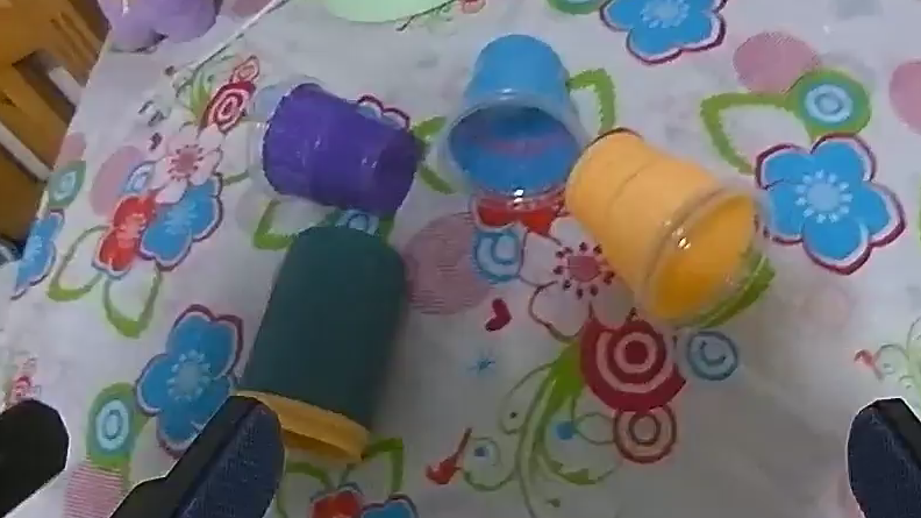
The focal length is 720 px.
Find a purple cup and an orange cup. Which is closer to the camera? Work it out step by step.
Purple cup: at (327, 151), depth ≈ 37.8 cm
Orange cup: at (676, 231), depth ≈ 29.3 cm
Comparison: 29.3 < 37.8
Closer: orange cup
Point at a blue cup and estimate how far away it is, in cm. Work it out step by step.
Position in the image: (514, 141)
Endpoints: (489, 195), (553, 49)
Size in pixels = √((553 - 489)² + (195 - 49)²) = 159 px
Actual size ≈ 8.9 cm
Distance from the camera = focal length × actual size / size in pixels = 720 × 8.9 / 159 = 40.3 cm
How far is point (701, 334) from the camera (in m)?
0.334
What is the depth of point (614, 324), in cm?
34.7
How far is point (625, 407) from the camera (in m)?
0.322
